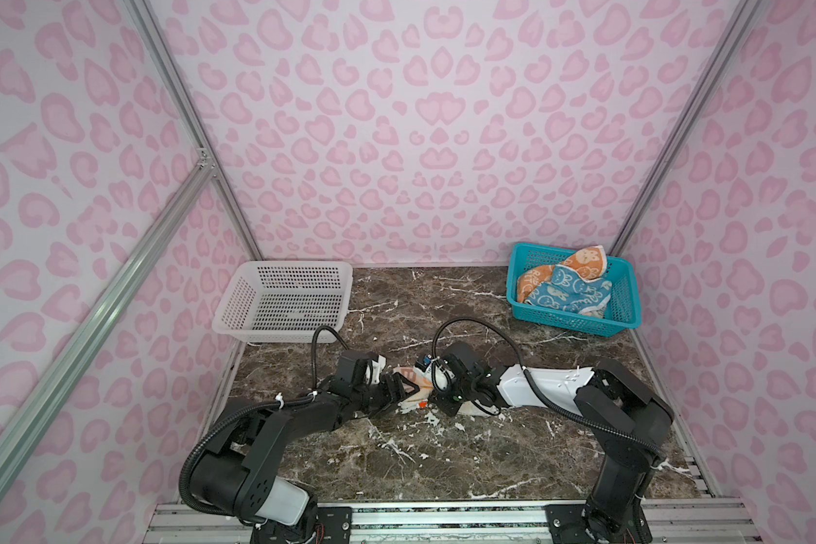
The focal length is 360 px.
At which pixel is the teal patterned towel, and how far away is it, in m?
(565, 289), 1.110 m
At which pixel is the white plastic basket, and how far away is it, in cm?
(259, 301), 112.7 cm
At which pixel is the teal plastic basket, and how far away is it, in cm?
(624, 310), 101.8 cm
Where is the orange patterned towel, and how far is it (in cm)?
(587, 263), 109.3 cm
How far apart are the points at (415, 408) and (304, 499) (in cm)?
33.8
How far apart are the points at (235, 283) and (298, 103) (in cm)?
52.6
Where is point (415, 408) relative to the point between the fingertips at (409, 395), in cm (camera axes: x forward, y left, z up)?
1.4, -1.4, -3.5
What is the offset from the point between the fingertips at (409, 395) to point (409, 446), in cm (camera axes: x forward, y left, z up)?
-3.8, -0.2, -10.8
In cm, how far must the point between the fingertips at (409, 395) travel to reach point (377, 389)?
11.5
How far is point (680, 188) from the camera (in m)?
0.947
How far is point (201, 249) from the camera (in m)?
0.948
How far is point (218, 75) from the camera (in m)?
0.822
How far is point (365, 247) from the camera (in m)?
1.215
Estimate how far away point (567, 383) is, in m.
0.543
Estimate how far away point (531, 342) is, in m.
1.036
